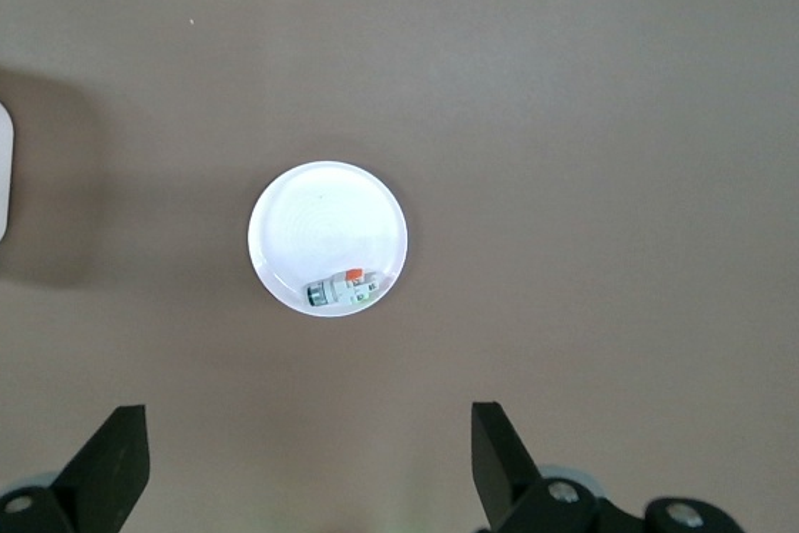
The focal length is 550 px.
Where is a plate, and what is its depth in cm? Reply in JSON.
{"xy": [325, 218], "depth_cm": 65.0}
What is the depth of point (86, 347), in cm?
69.5
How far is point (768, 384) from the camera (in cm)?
66.2
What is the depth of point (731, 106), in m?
0.61
